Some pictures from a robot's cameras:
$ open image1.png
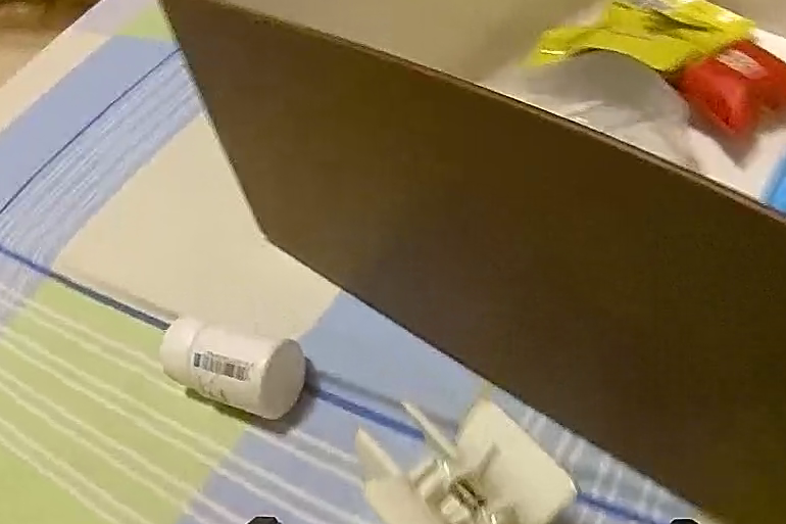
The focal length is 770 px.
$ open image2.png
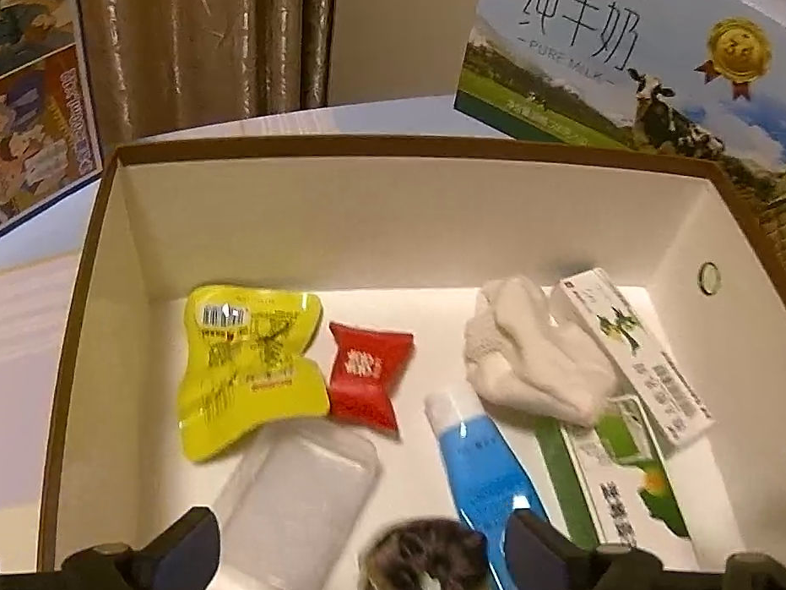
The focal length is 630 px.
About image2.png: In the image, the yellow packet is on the left.
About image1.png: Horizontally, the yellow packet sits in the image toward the right.
